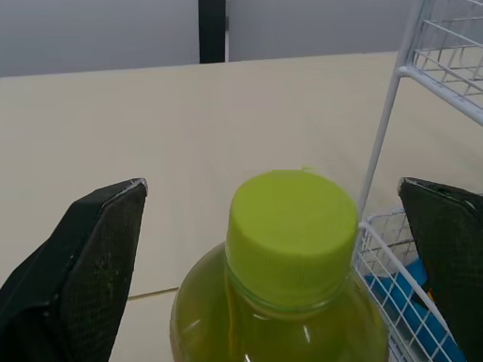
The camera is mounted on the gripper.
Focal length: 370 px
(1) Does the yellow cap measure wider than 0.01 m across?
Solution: Yes
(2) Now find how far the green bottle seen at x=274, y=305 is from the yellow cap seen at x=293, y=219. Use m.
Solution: Approx. 0.02 m
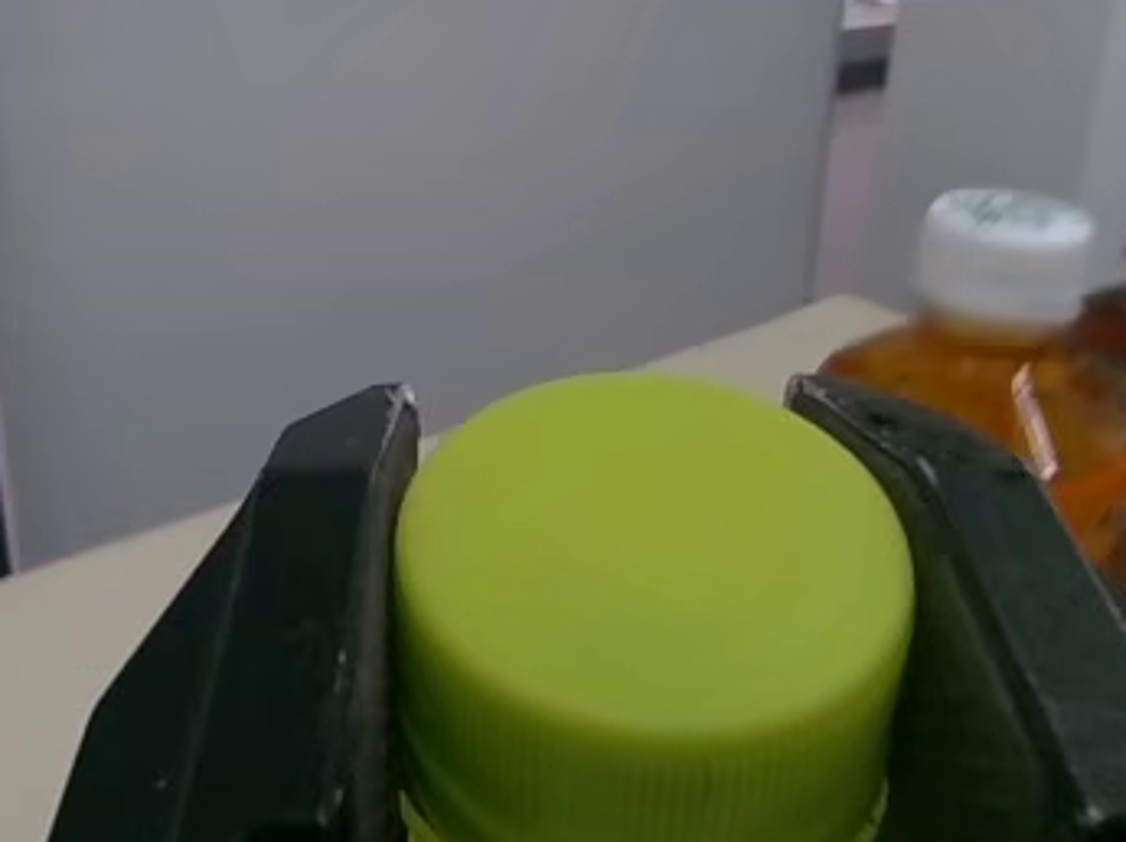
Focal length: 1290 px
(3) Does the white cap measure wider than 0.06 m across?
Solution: No
